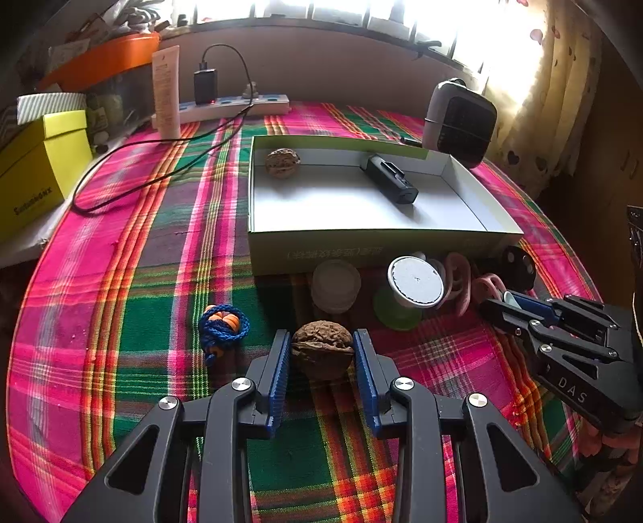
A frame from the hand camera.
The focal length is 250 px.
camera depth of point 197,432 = 62 mm.
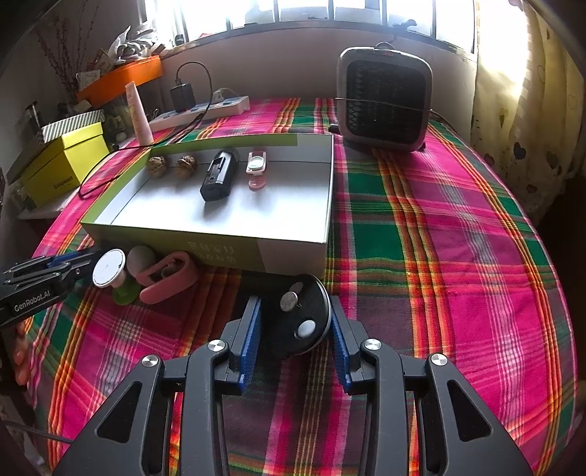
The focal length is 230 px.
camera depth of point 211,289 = 144 mm.
